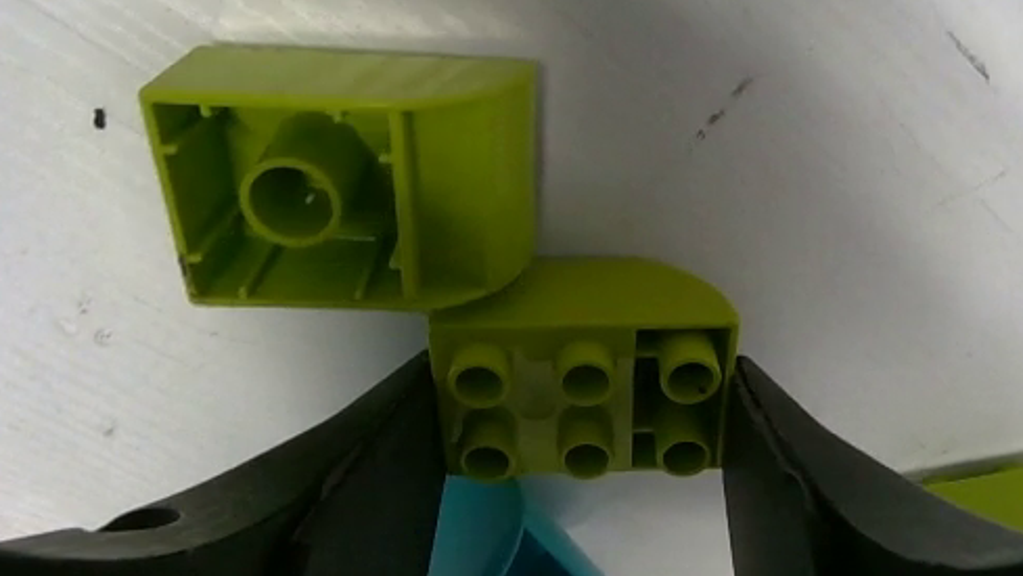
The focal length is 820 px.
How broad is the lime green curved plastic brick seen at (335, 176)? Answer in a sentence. It measures about 5.0 cm.
